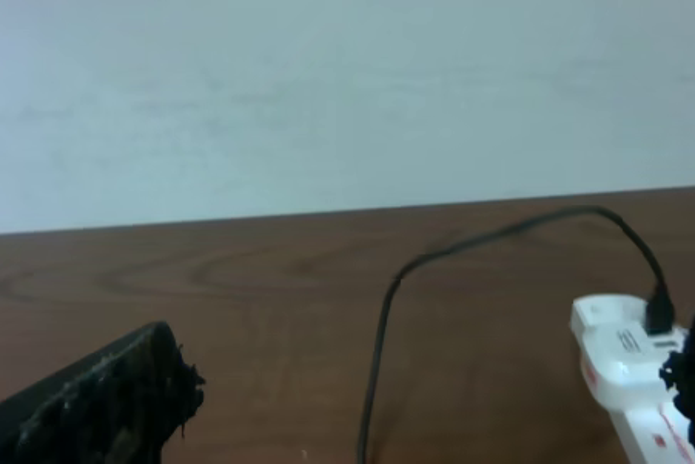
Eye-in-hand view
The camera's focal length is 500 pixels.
The gripper tips — how far from the white adapter near (621, 355)? Round it. Answer: about 25 centimetres
